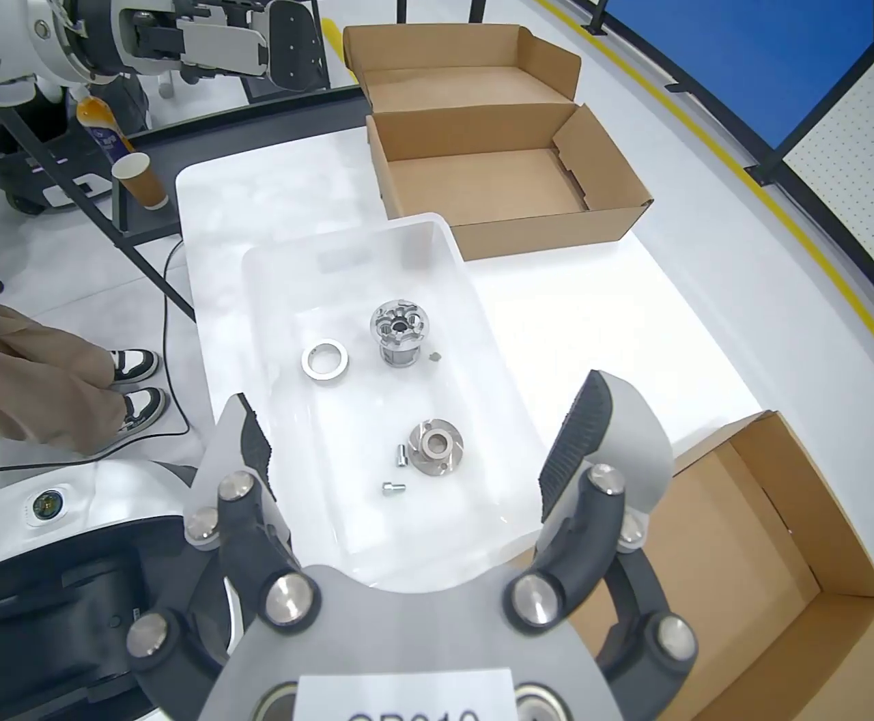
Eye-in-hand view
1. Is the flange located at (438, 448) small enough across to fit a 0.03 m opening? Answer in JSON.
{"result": false}
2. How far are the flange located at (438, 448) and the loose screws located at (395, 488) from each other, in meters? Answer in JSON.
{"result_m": 0.055}
